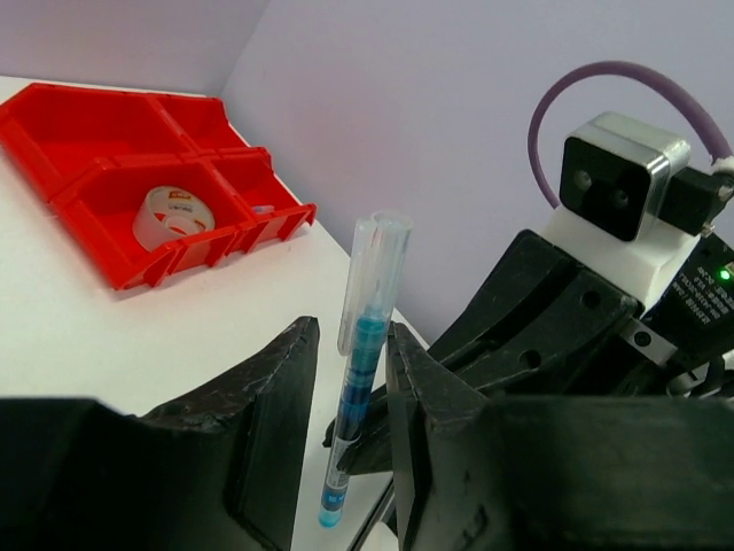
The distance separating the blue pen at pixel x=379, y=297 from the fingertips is 30 millimetres.
